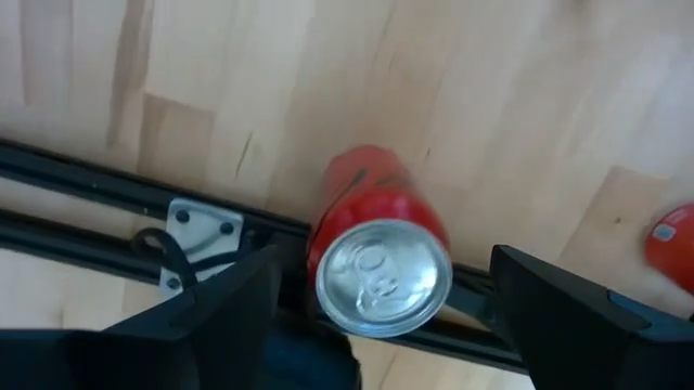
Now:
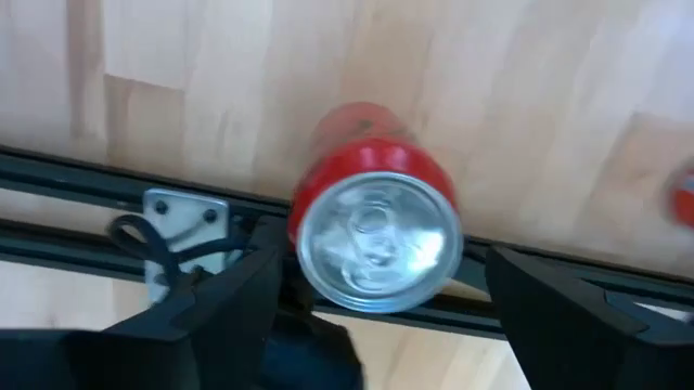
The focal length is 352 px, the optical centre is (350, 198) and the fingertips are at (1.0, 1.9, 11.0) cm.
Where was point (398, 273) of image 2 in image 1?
[398, 304]
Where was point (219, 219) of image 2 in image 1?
[234, 232]
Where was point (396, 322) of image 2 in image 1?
[390, 341]
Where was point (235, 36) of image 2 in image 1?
[266, 73]
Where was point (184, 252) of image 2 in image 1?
[200, 263]
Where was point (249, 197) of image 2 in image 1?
[263, 214]
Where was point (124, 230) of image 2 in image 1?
[147, 241]
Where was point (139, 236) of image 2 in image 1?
[159, 247]
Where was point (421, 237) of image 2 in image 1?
[418, 275]
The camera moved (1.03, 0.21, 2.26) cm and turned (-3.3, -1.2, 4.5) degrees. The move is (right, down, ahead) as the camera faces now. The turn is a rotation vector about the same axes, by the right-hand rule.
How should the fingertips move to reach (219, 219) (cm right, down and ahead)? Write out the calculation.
Same point in image 1: (234, 232)
Lens distortion: small
Without the rotation = (234, 232) rotated by (3.3, 1.2, -4.5) degrees = (245, 220)
Parallax in x = 245 - 219 = 26 px
Pixels from centre = 245 - 350 = -105 px
Depth = (focal length × move right - pixels from centre × move ahead) / parallax = (352 × 1.03 - (-105) × 2.26) / 26 = (362.56 - (-237.3)) / 26 = 599.86 / 26 = 23.1 cm
Right of the camera = (x - centre x) × depth / focal length = (219 - 350) × 23.1 / 352 = -8.6 cm
Down from the camera = (y - centre y) × depth / focal length = (219 - 198) × 23.1 / 352 = 1.4 cm
From the fingertips = (right, down, depth) - fingertips = (-8.6, 1.4, 23.1) - (1.0, 1.9, 11.0) = (-9.6, -0.5, 12.1) cm
Between the fingers? no
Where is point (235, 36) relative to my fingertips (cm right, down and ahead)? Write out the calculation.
Same point in image 1: (266, 73)
Lens distortion: small
Without the rotation = (266, 73) rotated by (3.3, 1.2, -4.5) degrees = (262, 57)
Parallax in x = 262 - 235 = 27 px
Pixels from centre = 262 - 350 = -88 px
Depth = (focal length × move right - pixels from centre × move ahead) / parallax = (352 × 1.03 - (-88) × 2.26) / 27 = (362.56 - (-198.88)) / 27 = 561.44 / 27 = 20.8 cm
Right of the camera = (x - centre x) × depth / focal length = (235 - 350) × 20.8 / 352 = -6.8 cm
Down from the camera = (y - centre y) × depth / focal length = (36 - 198) × 20.8 / 352 = -9.6 cm
From the fingertips = (right, down, depth) - fingertips = (-6.8, -9.6, 20.8) - (1.0, 1.9, 11.0) = (-7.8, -11.5, 9.8) cm
Between the fingers? no
